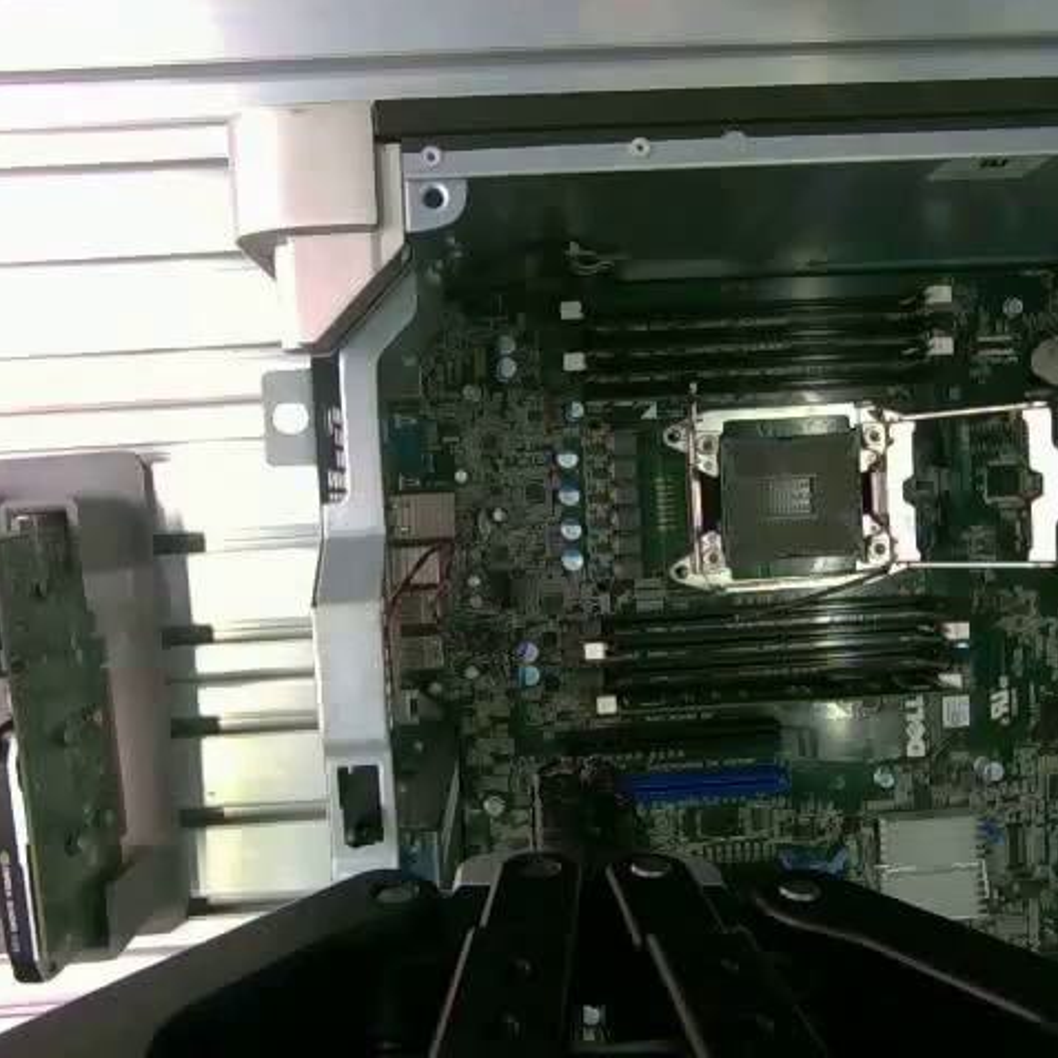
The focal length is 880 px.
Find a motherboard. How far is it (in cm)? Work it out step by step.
Pixel: (757, 548)
Edges: (747, 280), (756, 865)
Size in pixels = sqrt((756 - 747)^2 + (865 - 280)^2) = 585 px
True size ≈ 24.4 cm
Distance = focal length * true size / size in pixels = 880 * 24.4 / 585 = 36.7 cm
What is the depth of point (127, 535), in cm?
36.4
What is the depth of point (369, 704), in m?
0.209
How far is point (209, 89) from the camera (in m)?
0.366
